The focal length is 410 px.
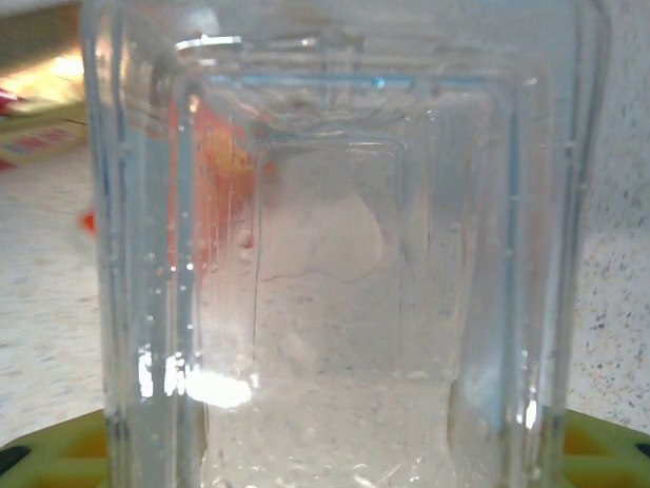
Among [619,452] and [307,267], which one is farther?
[307,267]

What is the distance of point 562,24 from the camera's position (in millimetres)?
243

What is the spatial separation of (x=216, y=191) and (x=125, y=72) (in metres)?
0.08

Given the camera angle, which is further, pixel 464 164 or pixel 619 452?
pixel 464 164

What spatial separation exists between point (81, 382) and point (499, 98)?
0.956 ft

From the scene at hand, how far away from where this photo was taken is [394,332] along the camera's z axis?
0.741 ft

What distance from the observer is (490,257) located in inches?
9.11

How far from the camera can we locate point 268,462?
21.6 cm

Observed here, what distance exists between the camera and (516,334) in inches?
8.87

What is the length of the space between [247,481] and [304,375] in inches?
2.46

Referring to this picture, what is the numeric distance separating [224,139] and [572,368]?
22.2cm

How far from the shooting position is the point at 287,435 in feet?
0.72

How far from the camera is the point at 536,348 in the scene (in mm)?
220

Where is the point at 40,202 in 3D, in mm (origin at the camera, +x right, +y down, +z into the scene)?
(-178, -26, 254)

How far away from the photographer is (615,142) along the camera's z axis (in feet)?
0.75

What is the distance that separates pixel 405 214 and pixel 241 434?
0.489 ft

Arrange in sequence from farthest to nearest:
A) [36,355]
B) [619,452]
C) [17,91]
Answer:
[36,355]
[17,91]
[619,452]

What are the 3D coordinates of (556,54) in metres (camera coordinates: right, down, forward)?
(0.136, -0.111, 0.241)

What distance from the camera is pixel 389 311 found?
0.745 ft

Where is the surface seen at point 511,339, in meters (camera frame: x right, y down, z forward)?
(0.102, 0.053, 0.225)

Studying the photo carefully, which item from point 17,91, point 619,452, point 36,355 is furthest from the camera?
point 36,355

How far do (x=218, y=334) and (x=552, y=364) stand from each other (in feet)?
0.59
